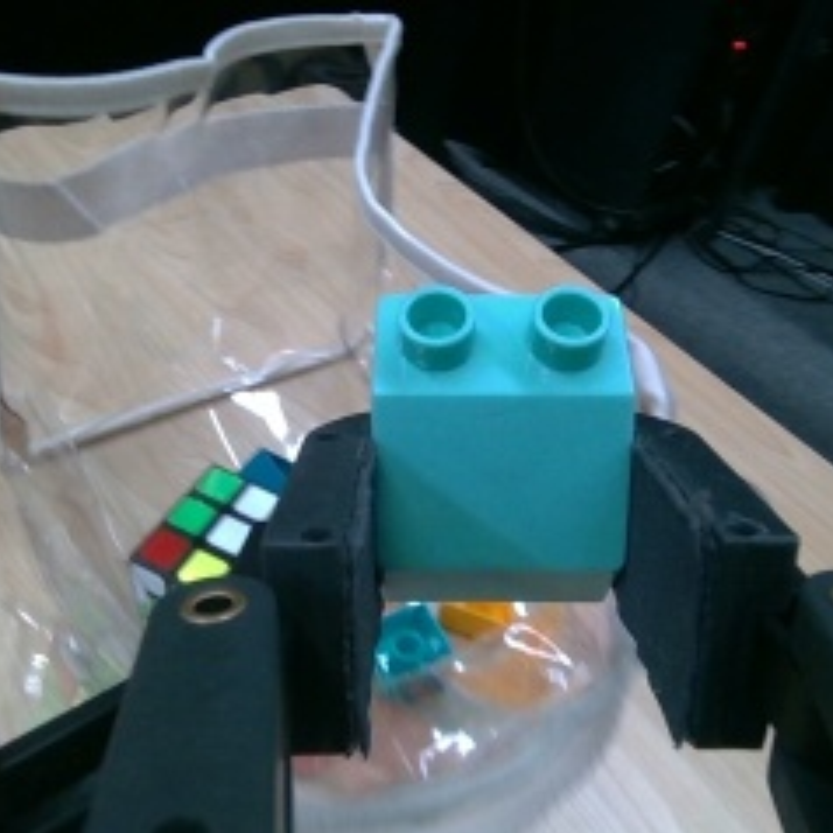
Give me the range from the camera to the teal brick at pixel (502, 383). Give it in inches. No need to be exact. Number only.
3
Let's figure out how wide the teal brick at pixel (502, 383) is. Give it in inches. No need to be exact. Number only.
1
